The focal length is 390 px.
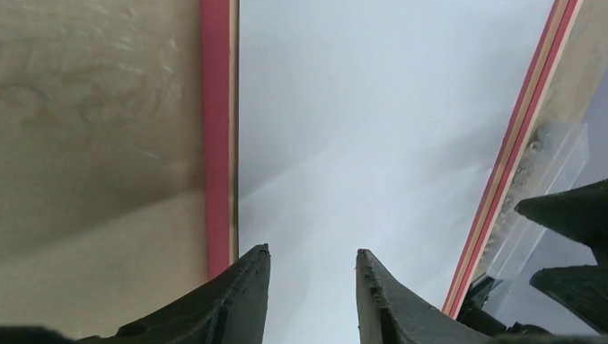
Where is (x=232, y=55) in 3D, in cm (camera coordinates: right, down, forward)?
(-2.5, -4.1, 13.9)

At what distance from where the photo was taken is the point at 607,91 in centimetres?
59.5

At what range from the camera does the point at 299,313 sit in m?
0.25

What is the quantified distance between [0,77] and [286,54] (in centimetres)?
9.3

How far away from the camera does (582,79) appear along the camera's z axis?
0.48 meters

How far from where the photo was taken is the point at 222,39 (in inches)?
5.43

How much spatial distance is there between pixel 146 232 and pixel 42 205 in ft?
0.12

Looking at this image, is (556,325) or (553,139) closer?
(553,139)

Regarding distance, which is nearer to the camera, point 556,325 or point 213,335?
point 213,335

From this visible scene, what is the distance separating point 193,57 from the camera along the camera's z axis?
0.14 m

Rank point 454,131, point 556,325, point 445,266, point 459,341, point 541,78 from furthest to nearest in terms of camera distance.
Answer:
1. point 556,325
2. point 445,266
3. point 541,78
4. point 454,131
5. point 459,341

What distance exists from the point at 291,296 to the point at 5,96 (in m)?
0.17

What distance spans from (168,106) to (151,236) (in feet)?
0.18

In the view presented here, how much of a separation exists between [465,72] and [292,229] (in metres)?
0.17

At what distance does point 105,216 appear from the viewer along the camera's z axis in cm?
14.5

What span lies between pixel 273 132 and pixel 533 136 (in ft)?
1.28

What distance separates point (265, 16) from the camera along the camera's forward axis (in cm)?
14.8

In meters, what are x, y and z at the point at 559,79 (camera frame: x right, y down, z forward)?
(0.287, -0.104, 0.415)

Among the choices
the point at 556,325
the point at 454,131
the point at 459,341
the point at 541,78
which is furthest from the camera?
the point at 556,325

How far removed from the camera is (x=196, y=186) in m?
0.17

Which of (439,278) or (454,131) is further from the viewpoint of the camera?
(439,278)

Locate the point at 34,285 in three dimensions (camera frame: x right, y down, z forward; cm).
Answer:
(-9.4, 4.0, 13.9)

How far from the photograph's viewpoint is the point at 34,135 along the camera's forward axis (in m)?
0.12
